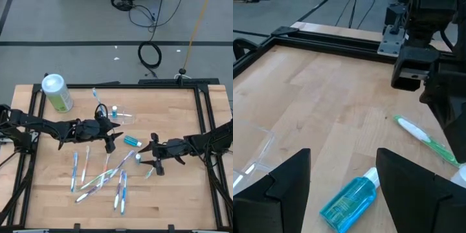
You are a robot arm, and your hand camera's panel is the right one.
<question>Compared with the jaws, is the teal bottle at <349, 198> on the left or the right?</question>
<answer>It's right for the teal bottle at <349, 198>.</answer>
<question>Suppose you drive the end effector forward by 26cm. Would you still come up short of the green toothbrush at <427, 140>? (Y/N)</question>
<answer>N.</answer>
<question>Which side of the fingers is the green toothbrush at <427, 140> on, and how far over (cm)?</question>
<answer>Estimate: 14.6cm right.</answer>
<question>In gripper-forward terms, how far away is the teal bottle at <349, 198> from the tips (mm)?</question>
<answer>Still 98mm.</answer>
